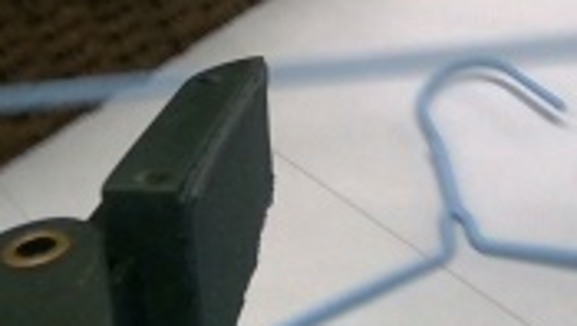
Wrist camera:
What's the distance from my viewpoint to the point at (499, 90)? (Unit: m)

0.311 m

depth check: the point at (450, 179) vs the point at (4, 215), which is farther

the point at (4, 215)

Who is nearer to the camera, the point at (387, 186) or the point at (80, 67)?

the point at (387, 186)

